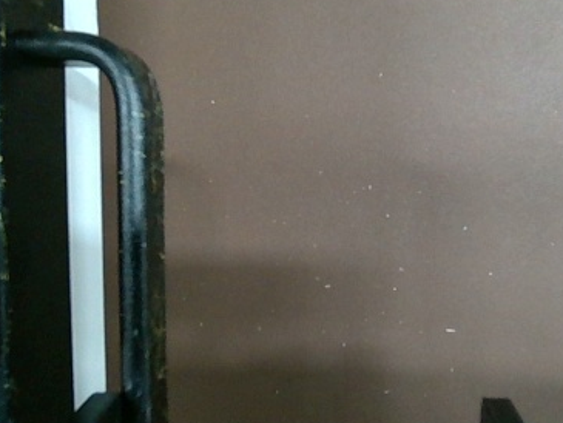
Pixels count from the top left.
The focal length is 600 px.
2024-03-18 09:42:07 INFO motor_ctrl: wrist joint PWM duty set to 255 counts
[request] From the bare brown table at (492, 107), how far is point (239, 223)? Round it.
[reply] 5 in
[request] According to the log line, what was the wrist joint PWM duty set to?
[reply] The wrist joint PWM duty was set to 255 counts.
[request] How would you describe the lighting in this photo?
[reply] Dim, with soft shadows
[request] distance camera the bare brown table at (492, 107)
Round it.
[reply] 11 in
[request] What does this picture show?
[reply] It shows a plain brown surface dotted with pale specks, with a worn black curved bar and a white strip along the left side.
[request] Which of point (239, 223) and point (133, 270) is at the greater distance from the camera?
[reply] Point (239, 223)
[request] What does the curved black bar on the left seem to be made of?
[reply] It seems to be made of black-painted metal that looks worn.
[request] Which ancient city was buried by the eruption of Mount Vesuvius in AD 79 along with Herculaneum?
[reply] Pompeii was buried along with Herculaneum in that eruption.
